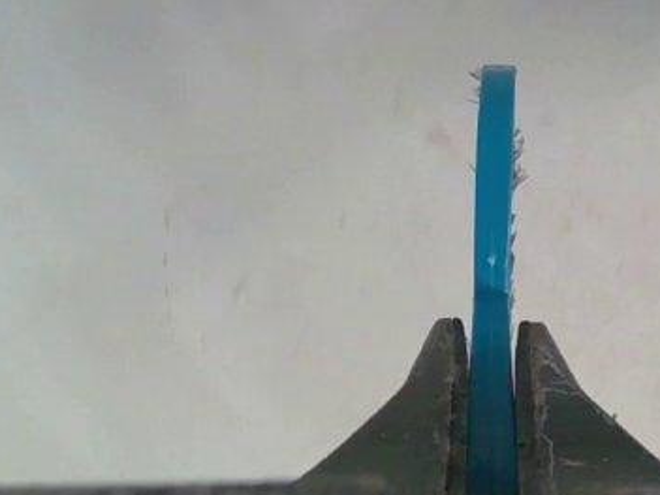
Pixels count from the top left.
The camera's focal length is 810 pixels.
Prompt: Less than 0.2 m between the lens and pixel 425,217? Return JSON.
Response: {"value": false}

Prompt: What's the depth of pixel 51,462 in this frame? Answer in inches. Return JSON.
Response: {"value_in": 16.6}

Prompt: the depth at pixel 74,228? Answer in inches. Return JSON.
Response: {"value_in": 16.6}

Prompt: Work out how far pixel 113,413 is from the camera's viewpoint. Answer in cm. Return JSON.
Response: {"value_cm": 41.9}

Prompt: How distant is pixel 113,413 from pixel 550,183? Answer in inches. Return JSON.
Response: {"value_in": 9.5}

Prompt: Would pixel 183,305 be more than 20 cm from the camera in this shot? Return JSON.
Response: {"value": true}

